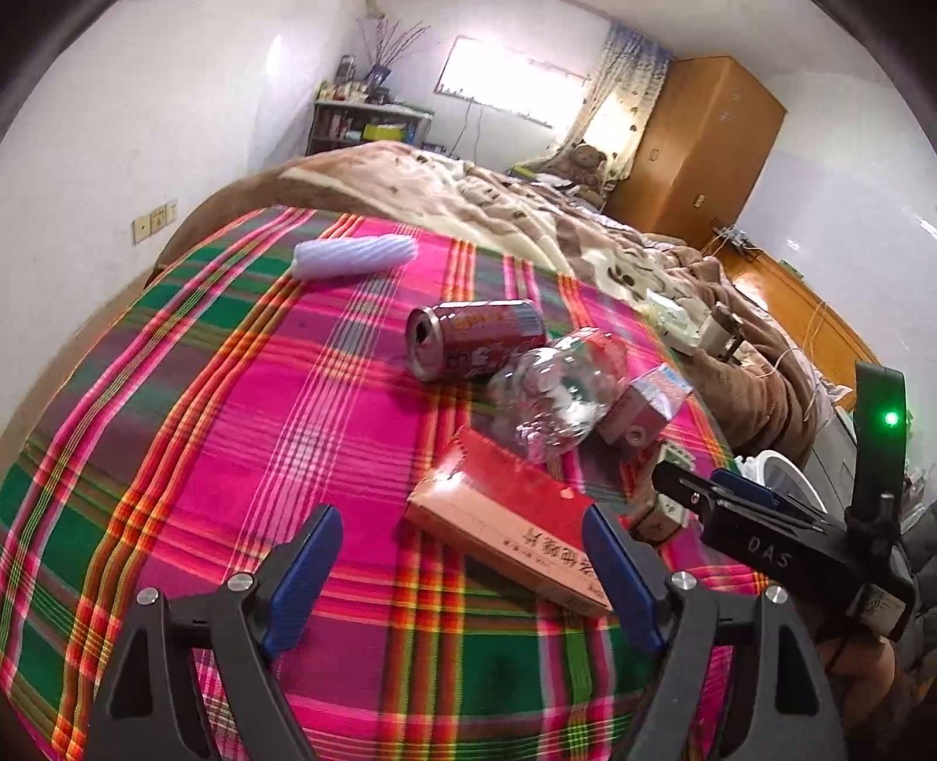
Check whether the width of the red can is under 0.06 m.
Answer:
yep
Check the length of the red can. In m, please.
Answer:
about 0.095 m
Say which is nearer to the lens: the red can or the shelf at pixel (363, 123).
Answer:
the red can
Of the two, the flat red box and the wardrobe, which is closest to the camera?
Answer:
the flat red box
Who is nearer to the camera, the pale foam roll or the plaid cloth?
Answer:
the plaid cloth
